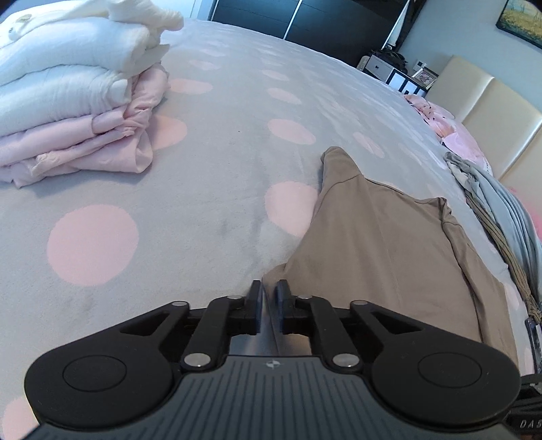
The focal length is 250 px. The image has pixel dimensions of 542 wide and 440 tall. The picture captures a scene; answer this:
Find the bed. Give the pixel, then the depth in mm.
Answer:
(203, 169), 231 mm

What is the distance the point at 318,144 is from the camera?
1.148ft

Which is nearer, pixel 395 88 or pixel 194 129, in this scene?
pixel 194 129

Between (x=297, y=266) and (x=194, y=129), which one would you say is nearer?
(x=297, y=266)

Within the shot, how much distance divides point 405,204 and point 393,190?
28 millimetres

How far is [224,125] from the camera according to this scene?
0.967ft

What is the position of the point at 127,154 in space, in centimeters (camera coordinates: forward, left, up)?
(17.7, 11.9, 5.8)

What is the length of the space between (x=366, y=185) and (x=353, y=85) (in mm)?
790

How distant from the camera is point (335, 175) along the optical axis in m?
0.27

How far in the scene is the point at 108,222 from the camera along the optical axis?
16.2 cm

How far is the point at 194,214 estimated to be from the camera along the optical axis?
0.642 ft

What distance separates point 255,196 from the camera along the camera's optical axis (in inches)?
9.17

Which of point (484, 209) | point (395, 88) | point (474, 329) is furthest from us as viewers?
point (395, 88)

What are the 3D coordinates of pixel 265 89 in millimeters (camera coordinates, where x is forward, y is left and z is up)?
(435, 14, 259)

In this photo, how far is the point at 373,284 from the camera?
19.5 centimetres

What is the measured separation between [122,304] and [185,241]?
0.219 ft

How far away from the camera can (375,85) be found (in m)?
1.10

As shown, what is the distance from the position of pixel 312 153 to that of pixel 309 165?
0.105 feet
